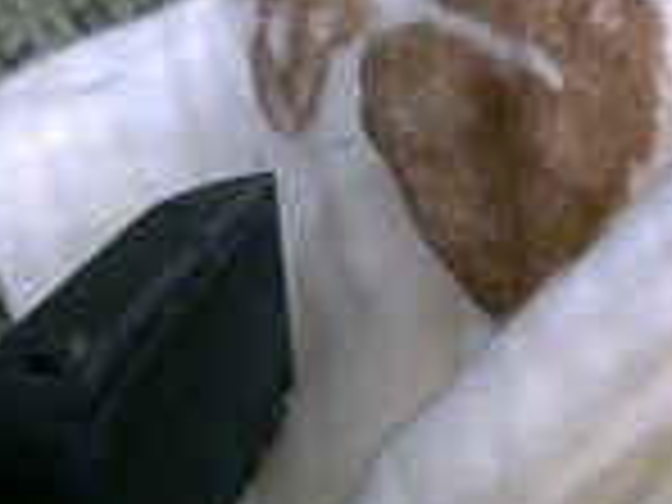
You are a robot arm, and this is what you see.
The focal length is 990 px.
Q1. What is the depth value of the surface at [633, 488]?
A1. about 6.8cm

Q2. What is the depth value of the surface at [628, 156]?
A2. about 7.1cm

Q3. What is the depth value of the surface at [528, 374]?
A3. about 7.0cm

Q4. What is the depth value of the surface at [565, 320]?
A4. about 6.9cm

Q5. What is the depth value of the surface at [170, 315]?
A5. about 7.9cm

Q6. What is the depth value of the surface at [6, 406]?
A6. about 7.0cm

